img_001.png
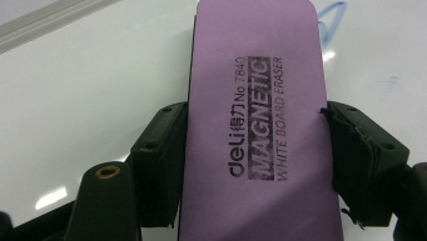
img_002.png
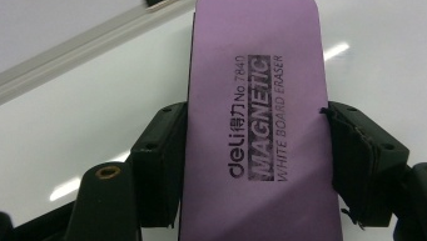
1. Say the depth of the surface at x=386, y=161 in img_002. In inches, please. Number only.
2.5
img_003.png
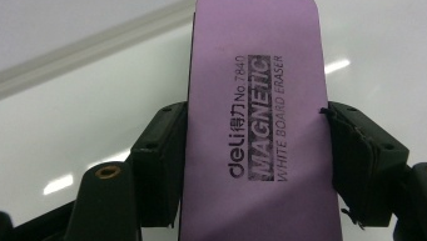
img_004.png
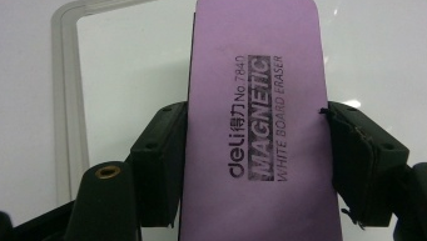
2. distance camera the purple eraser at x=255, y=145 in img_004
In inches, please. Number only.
3.3
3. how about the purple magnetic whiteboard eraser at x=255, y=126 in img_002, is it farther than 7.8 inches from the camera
no
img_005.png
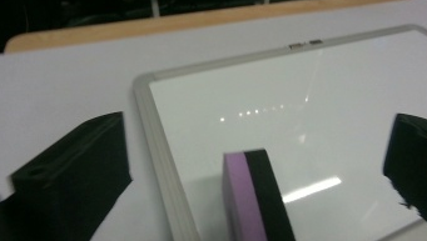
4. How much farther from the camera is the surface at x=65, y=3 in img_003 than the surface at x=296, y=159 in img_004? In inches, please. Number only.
4.2
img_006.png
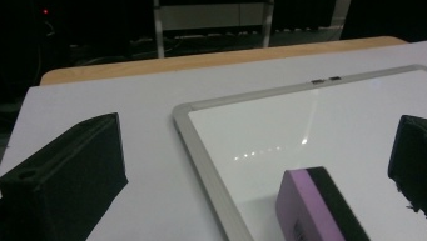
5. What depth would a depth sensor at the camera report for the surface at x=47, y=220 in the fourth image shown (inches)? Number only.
2.6
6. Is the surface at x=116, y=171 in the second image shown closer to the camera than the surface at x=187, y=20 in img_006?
yes
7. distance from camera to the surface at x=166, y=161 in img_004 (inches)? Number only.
2.7
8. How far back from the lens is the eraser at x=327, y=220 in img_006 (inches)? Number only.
6.0
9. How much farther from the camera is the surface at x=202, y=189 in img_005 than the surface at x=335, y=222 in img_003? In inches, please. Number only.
5.5
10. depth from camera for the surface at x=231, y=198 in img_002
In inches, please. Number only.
3.2
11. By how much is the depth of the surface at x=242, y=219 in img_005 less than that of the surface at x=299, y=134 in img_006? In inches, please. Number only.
6.0
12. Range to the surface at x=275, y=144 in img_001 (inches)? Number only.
3.3
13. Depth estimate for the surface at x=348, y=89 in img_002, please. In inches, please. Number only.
4.9
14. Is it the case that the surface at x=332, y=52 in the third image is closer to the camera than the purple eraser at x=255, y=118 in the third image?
no
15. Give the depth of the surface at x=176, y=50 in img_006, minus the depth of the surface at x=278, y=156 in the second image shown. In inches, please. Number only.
79.2
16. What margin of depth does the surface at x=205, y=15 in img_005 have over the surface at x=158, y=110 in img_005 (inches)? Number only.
8.3
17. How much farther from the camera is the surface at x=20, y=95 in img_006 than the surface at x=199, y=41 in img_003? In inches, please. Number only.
48.6
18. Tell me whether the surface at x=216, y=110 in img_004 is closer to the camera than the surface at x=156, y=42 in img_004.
yes
